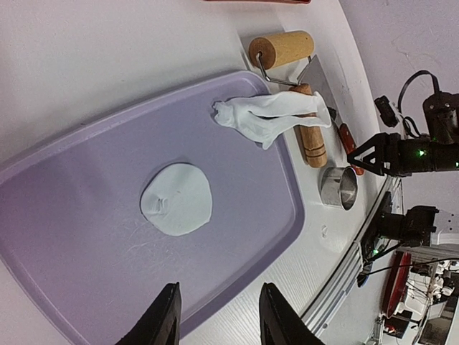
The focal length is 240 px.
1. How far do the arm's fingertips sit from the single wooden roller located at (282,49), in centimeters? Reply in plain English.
The separation between the fingertips and the single wooden roller located at (282,49) measures 24.9 cm.
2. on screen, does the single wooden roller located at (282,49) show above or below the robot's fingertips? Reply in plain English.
The single wooden roller located at (282,49) appears above the robot's fingertips in the photo.
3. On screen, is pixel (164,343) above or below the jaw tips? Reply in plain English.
In the camera image, pixel (164,343) is below the jaw tips.
